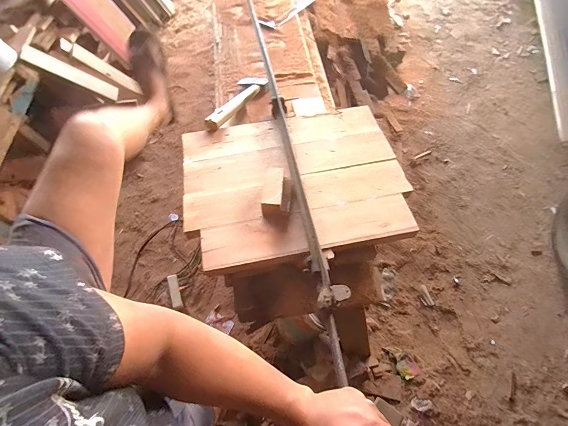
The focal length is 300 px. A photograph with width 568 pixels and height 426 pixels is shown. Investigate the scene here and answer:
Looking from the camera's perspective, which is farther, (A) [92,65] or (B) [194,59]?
(B) [194,59]

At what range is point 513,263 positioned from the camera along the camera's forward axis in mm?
1561

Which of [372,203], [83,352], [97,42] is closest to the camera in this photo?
[83,352]

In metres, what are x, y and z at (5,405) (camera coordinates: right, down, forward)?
(-0.136, 0.094, 0.146)

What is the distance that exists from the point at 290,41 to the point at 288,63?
0.152 m

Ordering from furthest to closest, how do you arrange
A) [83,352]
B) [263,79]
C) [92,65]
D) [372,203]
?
[92,65], [263,79], [372,203], [83,352]

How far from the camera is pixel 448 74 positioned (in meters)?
2.126

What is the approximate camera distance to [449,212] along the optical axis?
1693 mm

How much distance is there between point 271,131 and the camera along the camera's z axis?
866 mm

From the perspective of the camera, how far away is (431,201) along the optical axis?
1.738m

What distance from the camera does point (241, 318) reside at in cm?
78.0

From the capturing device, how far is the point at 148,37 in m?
0.848

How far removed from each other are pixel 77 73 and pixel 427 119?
2.182 meters

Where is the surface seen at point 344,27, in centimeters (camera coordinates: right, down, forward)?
(29.0, -89.2, 144.0)

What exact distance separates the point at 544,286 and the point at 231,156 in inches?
66.24

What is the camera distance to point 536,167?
1770 mm

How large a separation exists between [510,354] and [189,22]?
3037 mm

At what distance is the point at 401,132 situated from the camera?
2000 millimetres

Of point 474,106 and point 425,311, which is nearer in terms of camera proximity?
point 425,311

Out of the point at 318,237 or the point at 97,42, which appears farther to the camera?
the point at 97,42

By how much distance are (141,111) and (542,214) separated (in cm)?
201.5

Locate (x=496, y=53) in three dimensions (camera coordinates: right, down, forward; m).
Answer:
(1.520, -1.140, 2.137)

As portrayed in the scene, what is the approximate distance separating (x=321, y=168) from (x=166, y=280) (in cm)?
108.1
